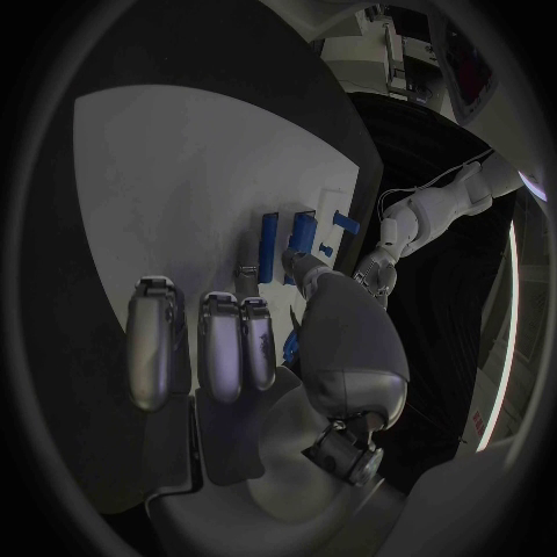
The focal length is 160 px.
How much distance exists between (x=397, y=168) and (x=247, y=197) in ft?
4.55

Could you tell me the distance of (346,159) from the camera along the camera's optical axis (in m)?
0.22

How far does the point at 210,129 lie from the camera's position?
0.247 ft

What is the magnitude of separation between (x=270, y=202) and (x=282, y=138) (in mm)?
48

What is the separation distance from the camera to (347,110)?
0.17 metres

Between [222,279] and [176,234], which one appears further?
[222,279]

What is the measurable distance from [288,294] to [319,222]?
95 mm

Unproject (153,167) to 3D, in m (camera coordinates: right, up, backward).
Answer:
(-0.064, 0.047, -0.061)

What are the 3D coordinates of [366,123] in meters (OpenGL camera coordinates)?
(0.719, 0.968, -0.877)

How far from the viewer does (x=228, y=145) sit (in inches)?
3.47

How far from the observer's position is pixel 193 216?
9.0 cm

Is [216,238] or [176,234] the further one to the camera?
[216,238]

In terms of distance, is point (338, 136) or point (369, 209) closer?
point (338, 136)

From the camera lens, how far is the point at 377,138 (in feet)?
2.91

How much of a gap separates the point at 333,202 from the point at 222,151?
18.7cm

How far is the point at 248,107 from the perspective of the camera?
3.38 inches

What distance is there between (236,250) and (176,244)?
0.05 m

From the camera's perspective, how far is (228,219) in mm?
112

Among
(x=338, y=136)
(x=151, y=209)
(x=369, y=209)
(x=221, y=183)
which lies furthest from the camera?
(x=369, y=209)

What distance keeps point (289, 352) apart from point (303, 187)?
266 millimetres

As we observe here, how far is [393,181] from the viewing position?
0.92m

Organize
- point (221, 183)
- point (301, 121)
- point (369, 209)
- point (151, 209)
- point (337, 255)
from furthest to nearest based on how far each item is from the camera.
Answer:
point (369, 209)
point (337, 255)
point (301, 121)
point (221, 183)
point (151, 209)

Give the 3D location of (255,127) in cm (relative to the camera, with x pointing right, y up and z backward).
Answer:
(-1.4, 9.0, -9.6)
